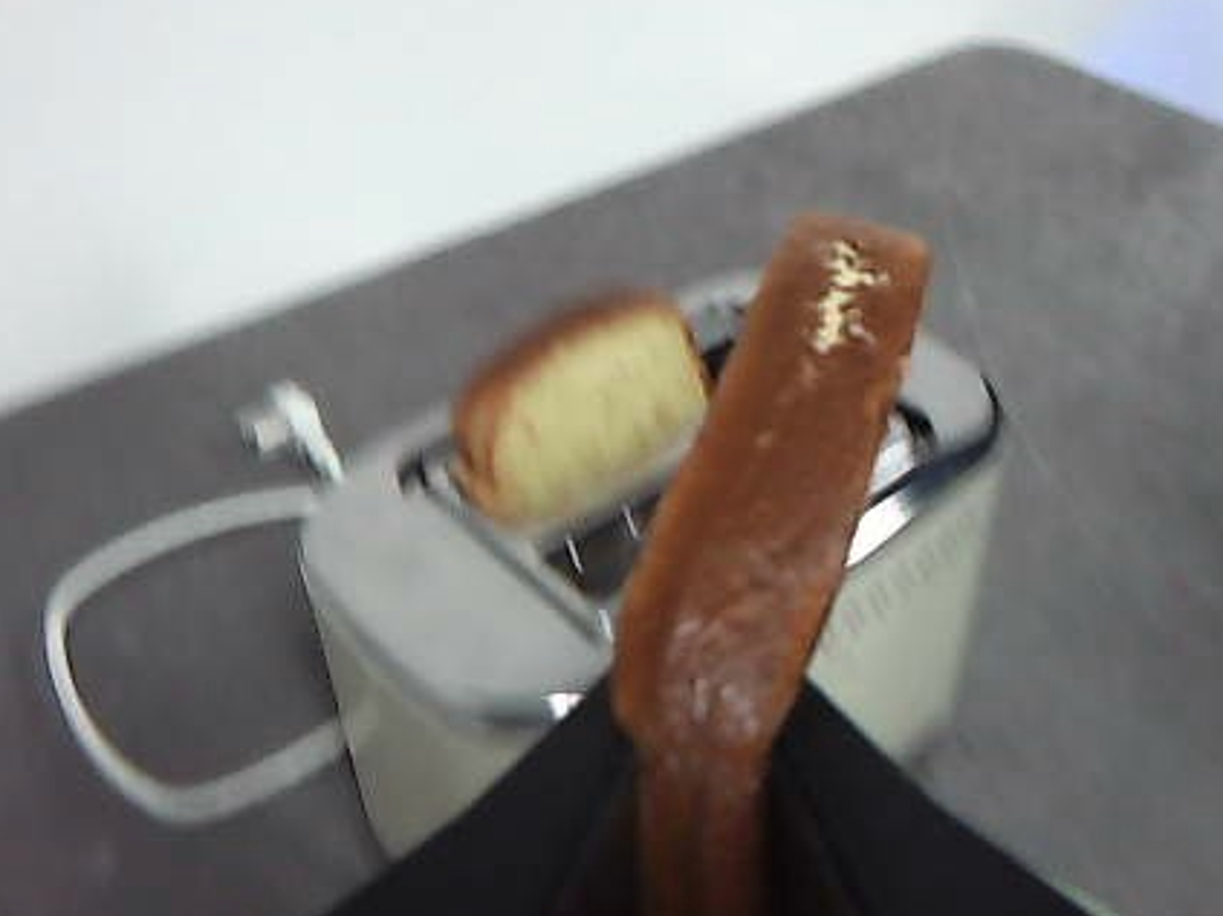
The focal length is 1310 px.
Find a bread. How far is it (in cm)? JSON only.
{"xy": [753, 602], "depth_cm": 10.4}
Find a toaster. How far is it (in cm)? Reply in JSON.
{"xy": [438, 590], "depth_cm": 42.2}
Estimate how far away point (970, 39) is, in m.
1.230
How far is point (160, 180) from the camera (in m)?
0.786
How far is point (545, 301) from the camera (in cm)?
88.3
